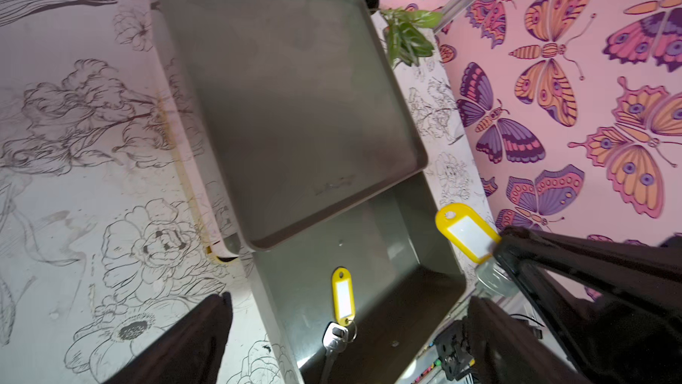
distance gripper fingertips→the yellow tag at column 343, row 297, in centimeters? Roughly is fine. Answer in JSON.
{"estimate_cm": 16}
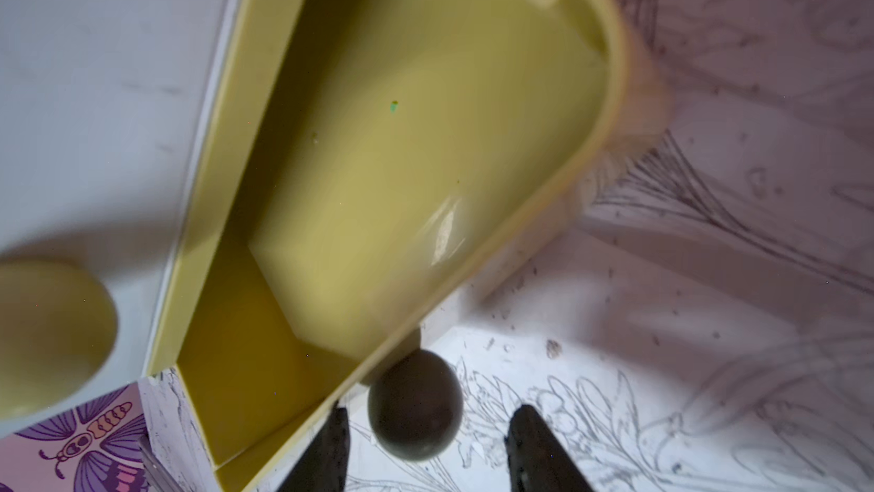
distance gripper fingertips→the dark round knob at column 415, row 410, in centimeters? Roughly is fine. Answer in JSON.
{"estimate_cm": 1}
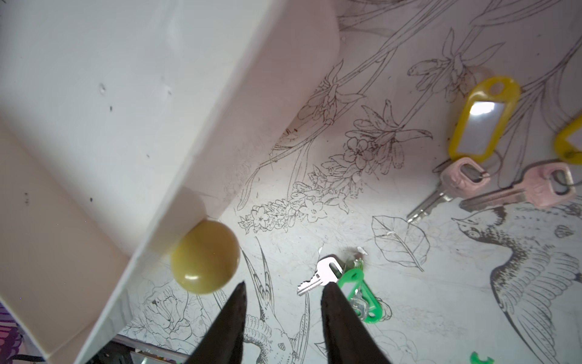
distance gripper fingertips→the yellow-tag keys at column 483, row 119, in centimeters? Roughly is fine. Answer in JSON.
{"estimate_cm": 14}
